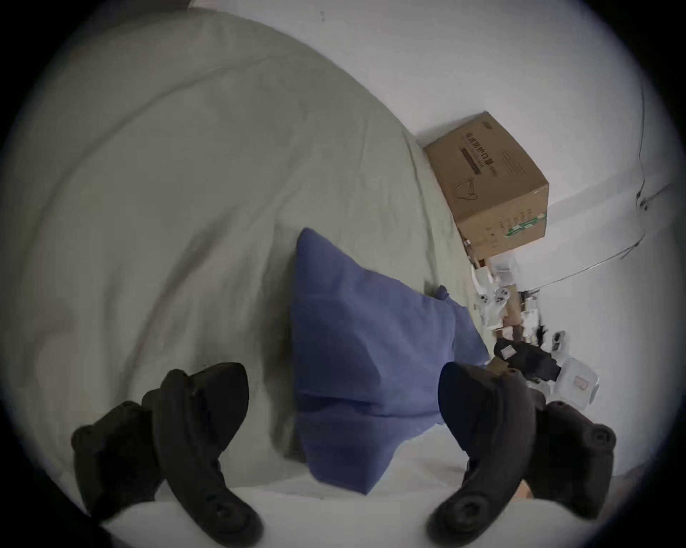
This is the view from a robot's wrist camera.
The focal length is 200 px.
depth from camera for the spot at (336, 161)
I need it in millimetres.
Approximately 235 mm

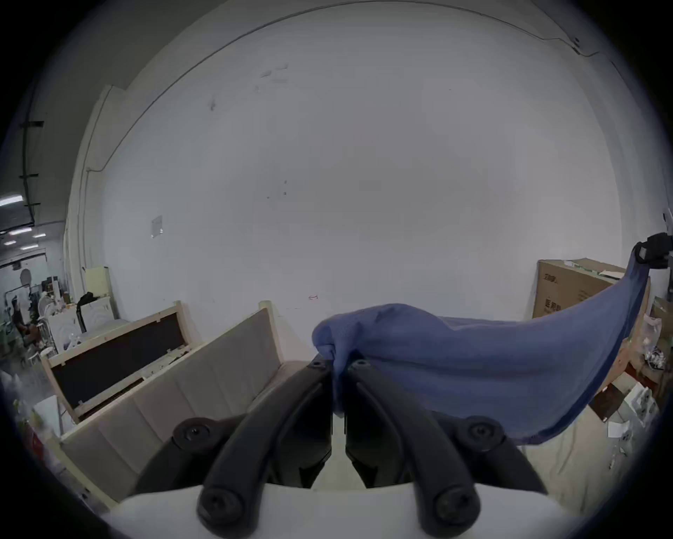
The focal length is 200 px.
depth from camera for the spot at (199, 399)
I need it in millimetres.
Approximately 484 mm

